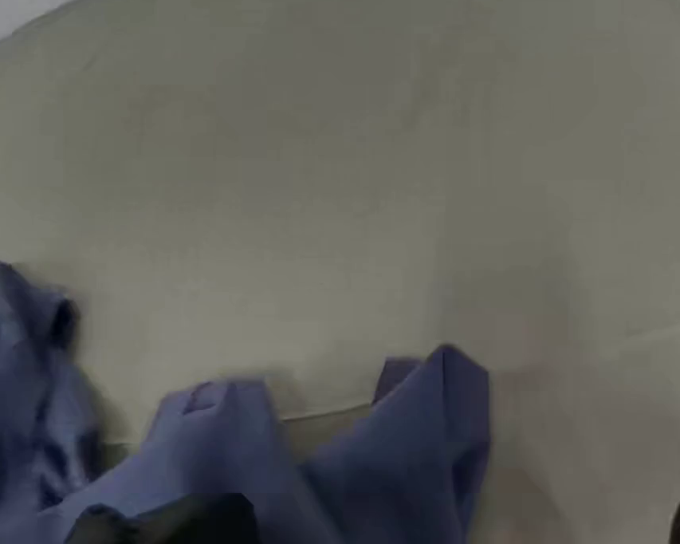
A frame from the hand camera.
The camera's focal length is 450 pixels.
What's the range from the camera to the surface at (619, 518) (m)? Number only. -> 0.092
How far is the surface at (557, 507) from me, looking through this camera (m)? Number only. -> 0.100
Find the distance between the surface at (137, 245) and the surface at (619, 518). Use m. Number only. -> 0.210
